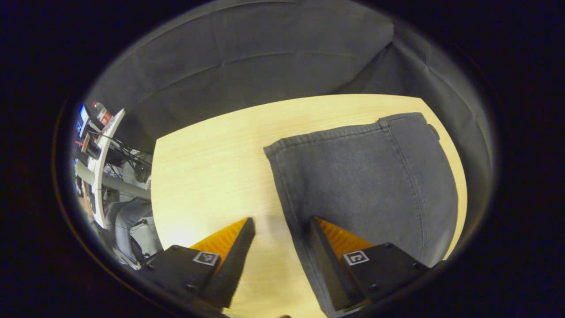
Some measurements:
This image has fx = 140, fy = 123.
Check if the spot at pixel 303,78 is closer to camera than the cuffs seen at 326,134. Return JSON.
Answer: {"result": false}
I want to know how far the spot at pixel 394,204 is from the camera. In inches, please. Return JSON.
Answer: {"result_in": 6.2}
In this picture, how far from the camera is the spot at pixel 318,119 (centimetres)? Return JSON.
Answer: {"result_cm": 22.3}
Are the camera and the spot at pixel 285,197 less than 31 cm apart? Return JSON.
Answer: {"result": true}
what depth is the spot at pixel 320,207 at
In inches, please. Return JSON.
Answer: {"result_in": 6.7}
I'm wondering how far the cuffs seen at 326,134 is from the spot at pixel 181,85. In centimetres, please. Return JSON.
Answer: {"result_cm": 72.4}
